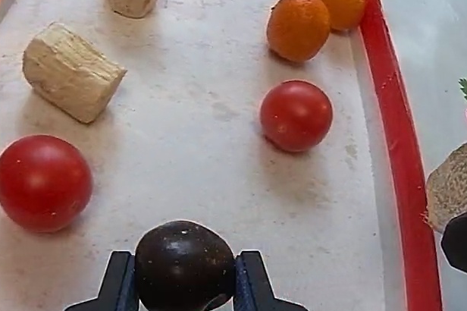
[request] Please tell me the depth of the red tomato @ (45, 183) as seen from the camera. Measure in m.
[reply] 0.140 m
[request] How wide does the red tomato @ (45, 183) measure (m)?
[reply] 0.031 m
